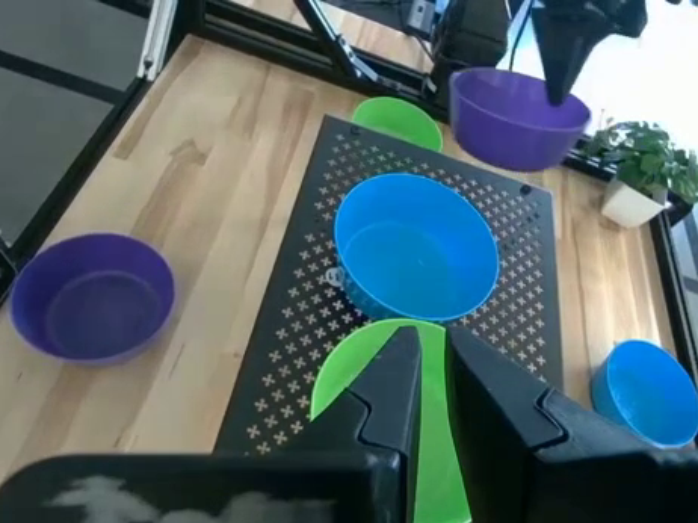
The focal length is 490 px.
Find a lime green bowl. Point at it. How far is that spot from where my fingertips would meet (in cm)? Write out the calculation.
Where the fingertips would meet: at (445, 354), depth ≈ 10.9 cm
Lime green bowl: at (390, 115), depth ≈ 65.5 cm
Ahead = object depth − fingertip depth = 65.5 − 10.9 = 54.6 cm
Right of the fingertips ≈ -2.0 cm
Down from the fingertips ≈ -22.4 cm
Straight-line distance = √(ahead² + right² + down²) = √(54.6² + (-2.0)² + (-22.4)²) = 59.1 cm
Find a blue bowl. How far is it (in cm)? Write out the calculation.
Pixel: (414, 235)
Opposite edges: (337, 247), (496, 247)
Size in the image = 496 − 337 = 159 px
Physical size ≈ 11.3 cm
Depth = focal length × physical size ÷ size in the image = 490 × 11.3 ÷ 159 = 34.8 cm
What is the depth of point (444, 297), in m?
0.351
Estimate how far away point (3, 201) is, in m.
1.310
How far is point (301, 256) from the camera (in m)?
0.356
